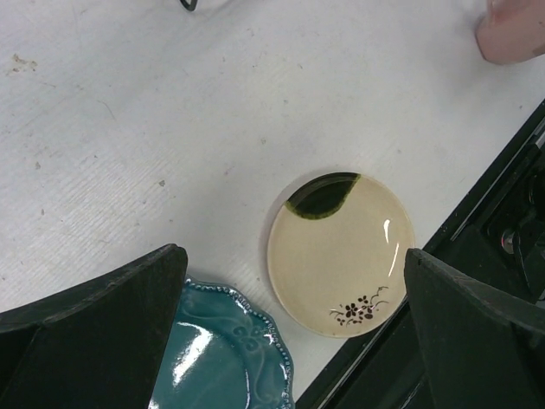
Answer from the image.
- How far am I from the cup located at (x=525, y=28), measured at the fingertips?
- The cup located at (x=525, y=28) is 37.4 centimeters away.
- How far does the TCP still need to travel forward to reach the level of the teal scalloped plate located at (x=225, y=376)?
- I'd say 0.9 centimeters.
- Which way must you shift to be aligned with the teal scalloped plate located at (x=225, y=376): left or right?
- Left.
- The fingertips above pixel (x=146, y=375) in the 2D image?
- Yes.
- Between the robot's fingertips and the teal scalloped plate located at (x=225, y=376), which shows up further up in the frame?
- The robot's fingertips are further up in the frame.
